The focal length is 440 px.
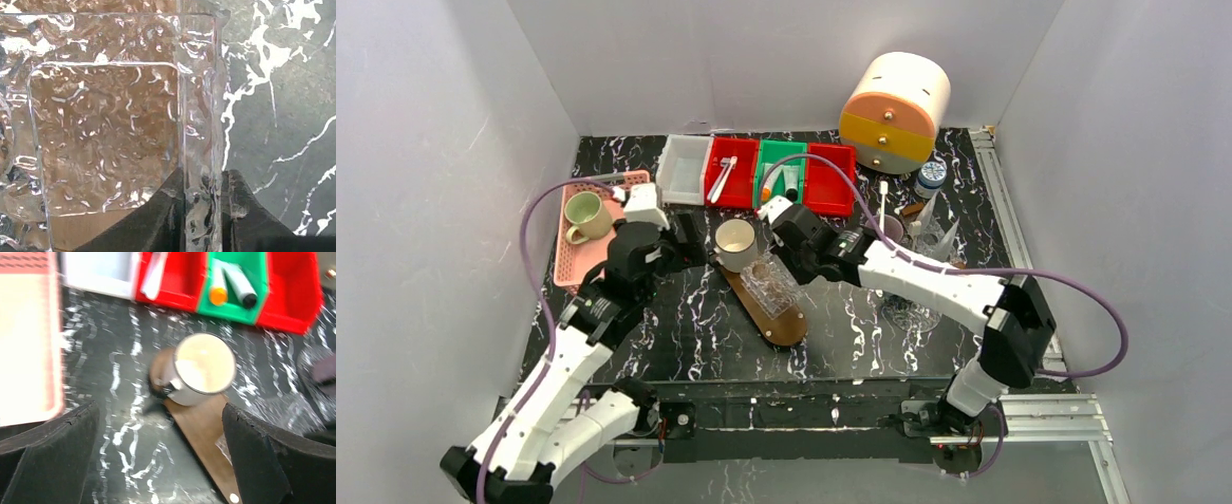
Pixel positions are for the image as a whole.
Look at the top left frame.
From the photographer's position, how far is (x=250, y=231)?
0.283ft

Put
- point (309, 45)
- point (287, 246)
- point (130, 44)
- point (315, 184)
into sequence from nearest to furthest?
point (287, 246), point (130, 44), point (309, 45), point (315, 184)

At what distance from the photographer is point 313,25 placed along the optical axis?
26.4 cm

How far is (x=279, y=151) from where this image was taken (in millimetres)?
283

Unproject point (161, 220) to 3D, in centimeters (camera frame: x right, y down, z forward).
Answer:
(-0.1, 2.0, 9.5)

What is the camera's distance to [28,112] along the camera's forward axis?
0.114m

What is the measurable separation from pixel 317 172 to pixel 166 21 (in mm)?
214

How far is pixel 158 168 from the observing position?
0.122 m

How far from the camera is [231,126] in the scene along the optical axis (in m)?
0.280

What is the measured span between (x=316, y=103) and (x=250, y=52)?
0.055 m

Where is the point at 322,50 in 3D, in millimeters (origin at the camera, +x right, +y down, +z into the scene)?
(99, -48, 268)

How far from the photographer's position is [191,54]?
10.8 cm

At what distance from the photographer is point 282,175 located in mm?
286

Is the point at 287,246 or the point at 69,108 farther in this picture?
the point at 69,108

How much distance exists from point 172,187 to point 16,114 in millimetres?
44

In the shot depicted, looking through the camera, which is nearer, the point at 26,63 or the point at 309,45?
the point at 26,63

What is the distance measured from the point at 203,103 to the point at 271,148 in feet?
0.595

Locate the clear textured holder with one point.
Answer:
[103, 114]
